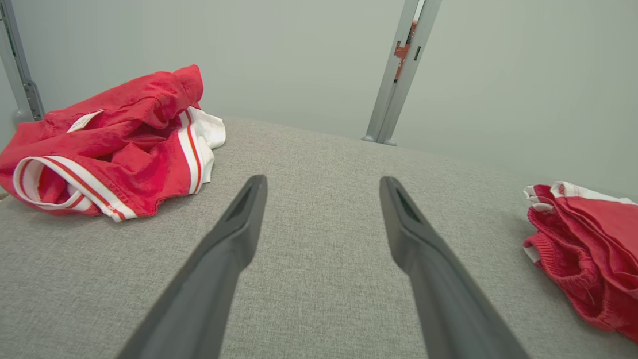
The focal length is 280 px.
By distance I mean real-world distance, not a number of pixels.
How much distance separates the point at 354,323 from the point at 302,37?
0.657 meters

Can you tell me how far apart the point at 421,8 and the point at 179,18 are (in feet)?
1.893

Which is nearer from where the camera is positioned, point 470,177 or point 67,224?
point 67,224

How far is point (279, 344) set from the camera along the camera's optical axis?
0.181 metres

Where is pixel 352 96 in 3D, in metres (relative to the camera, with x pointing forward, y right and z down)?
(0.753, 0.092, -0.225)

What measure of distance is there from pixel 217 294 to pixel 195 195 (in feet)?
0.747

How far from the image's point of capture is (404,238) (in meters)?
0.080

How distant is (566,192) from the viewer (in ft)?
0.899

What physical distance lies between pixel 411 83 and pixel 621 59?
0.539 m

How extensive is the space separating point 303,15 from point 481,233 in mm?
601

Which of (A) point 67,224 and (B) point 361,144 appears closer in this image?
(A) point 67,224

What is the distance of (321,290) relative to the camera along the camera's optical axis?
0.215 meters

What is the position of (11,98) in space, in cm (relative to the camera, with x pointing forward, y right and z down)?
(54.2, -65.3, -17.2)

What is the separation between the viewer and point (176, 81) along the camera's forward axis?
0.279m

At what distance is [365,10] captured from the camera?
641mm

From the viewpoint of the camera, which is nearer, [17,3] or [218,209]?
[218,209]

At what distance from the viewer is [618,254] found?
220mm

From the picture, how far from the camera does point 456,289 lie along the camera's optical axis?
0.063m

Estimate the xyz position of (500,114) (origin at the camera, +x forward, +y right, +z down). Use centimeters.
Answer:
(77.6, 50.6, -18.1)

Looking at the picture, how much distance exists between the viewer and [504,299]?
0.238 metres

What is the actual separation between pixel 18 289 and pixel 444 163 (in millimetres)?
494

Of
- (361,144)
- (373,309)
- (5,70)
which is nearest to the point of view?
(373,309)

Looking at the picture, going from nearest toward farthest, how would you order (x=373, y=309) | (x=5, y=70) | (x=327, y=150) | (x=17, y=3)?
(x=373, y=309)
(x=327, y=150)
(x=5, y=70)
(x=17, y=3)
